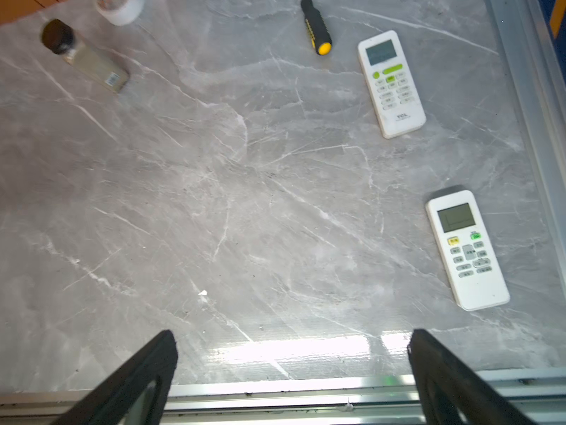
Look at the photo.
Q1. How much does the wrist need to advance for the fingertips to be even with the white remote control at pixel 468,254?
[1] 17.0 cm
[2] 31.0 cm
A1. 1

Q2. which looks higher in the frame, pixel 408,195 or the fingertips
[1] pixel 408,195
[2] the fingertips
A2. 1

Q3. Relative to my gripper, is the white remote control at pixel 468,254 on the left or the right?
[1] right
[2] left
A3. 1

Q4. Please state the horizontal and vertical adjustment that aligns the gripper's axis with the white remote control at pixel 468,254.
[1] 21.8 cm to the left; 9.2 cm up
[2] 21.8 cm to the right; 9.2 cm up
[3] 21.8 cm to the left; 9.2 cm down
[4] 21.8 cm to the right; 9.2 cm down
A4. 4

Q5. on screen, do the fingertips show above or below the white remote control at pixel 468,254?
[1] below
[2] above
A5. 1

